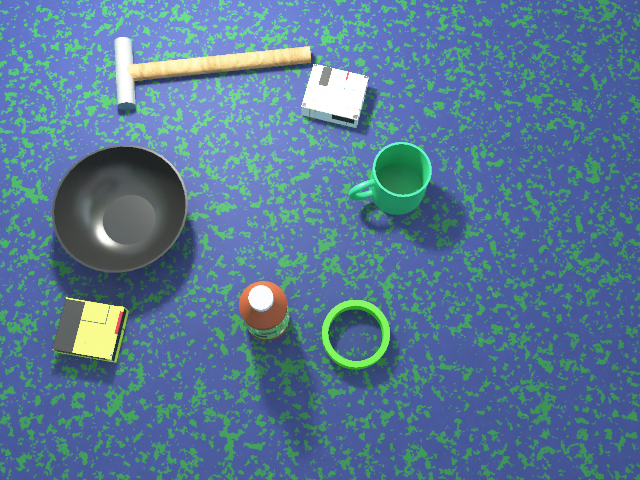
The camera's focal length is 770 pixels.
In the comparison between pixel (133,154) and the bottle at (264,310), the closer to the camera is the bottle at (264,310).
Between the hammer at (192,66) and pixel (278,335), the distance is 42.9 cm.
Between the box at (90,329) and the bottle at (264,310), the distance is 26.2 cm.
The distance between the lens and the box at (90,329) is 103.8 cm.
